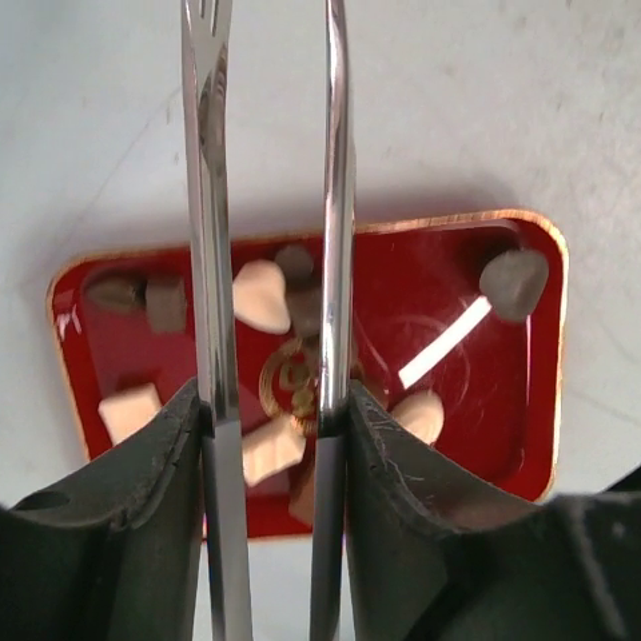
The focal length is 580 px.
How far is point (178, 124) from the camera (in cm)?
25.8
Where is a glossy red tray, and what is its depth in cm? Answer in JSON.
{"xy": [421, 257], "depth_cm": 27.6}
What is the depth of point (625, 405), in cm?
30.6
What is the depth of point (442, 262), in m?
0.277
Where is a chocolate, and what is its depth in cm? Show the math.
Location: (166, 301)
Opposite edges: (165, 277), (165, 333)
Size in pixels = 333 - 277 = 56 px
True size ≈ 2.6 cm
Depth = focal length × true size / size in pixels = 580 × 2.6 / 56 = 26.9 cm
